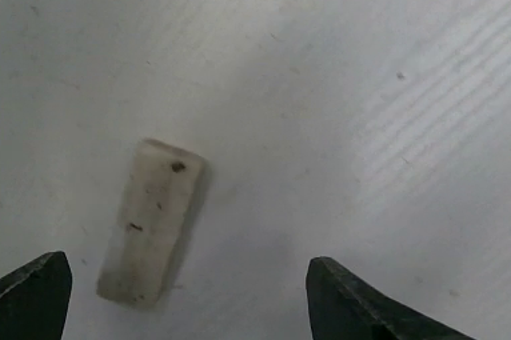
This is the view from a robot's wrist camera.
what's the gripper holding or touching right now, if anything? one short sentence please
the gripper isn't holding anything.
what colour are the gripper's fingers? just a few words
black
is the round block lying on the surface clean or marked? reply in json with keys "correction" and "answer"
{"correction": "the block is rectangular, not round", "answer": "it has dark marks on it"}
Estimate the small pale block at 152,224's real width, not how big it looks in the image. Tell me briefly.
Approximately 2 cm.
Checking: how far is the small pale block at 152,224 from my camera right now? Tell me briefly.
Roughly 16 cm from the viewpoint.
